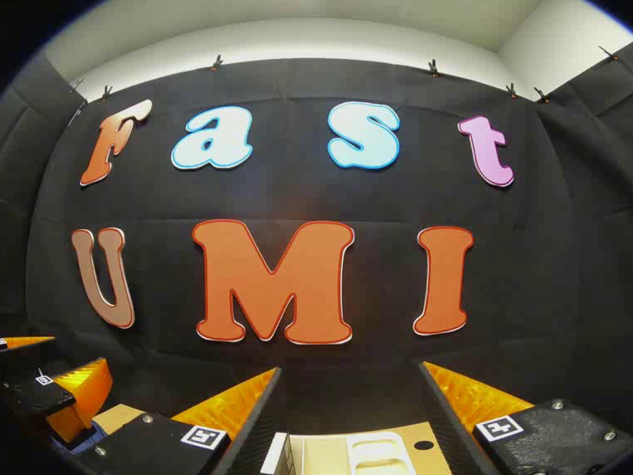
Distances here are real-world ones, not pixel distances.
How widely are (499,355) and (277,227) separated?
0.711 metres

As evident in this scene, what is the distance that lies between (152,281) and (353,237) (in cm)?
49.0

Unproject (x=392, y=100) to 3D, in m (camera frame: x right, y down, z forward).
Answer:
(0.220, -0.476, 0.692)

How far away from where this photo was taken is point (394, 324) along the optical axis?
21.93 inches

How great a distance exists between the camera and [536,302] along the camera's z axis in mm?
562

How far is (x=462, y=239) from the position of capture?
58.5 cm

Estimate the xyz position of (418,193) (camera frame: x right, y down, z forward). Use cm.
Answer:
(24.6, -12.5, 60.7)

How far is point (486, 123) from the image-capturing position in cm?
67.9

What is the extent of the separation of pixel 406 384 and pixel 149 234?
772mm

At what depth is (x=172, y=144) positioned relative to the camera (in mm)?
638

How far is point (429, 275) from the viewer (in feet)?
1.866

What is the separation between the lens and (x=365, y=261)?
0.568 m

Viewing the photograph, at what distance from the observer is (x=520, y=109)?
71.2 centimetres

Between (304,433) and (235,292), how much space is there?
509 millimetres

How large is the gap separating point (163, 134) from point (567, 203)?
1.323 metres

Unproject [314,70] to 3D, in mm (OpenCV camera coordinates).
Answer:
(-21, -631, 724)

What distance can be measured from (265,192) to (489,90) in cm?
96.5

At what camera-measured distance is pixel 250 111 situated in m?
0.668
